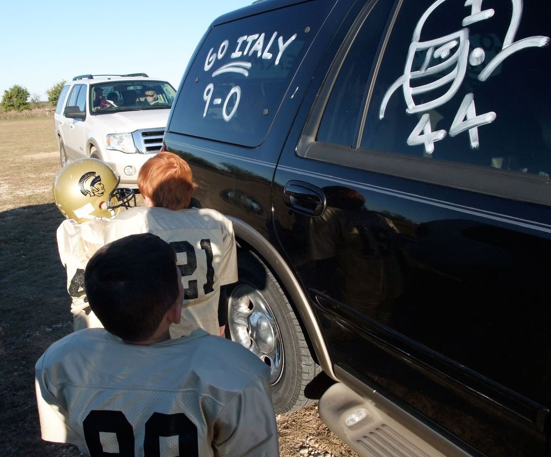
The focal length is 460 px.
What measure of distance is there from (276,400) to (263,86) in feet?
5.58

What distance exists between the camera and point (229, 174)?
2.51 metres

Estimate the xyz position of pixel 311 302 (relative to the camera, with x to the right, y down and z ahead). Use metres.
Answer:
(0.16, 0.33, 2.07)

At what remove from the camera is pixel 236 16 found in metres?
2.88

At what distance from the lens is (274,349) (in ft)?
8.36

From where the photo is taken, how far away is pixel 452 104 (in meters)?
1.55

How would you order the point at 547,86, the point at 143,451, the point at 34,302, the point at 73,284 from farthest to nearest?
the point at 34,302 > the point at 73,284 > the point at 547,86 > the point at 143,451

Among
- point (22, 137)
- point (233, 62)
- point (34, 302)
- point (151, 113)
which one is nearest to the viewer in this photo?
point (233, 62)

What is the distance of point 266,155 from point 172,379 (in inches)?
54.2

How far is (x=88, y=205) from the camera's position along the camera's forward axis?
2.51 metres

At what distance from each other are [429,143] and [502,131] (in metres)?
0.25

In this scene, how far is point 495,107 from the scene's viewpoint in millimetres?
1435

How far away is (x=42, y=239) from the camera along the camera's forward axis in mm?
6054

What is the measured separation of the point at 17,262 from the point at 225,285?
12.4 feet

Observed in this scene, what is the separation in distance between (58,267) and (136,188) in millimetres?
2893

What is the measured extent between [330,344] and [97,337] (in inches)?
43.5

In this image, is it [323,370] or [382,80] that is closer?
[382,80]

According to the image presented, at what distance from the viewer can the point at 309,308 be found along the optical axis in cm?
208

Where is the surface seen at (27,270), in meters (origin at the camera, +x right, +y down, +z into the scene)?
(-2.70, 0.46, 5.01)

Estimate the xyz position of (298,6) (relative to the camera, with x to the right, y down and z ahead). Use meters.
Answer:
(0.12, -1.15, 2.39)

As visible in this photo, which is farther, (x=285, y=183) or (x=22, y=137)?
(x=22, y=137)

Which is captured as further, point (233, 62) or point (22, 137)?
point (22, 137)

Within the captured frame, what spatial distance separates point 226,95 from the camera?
8.97 ft
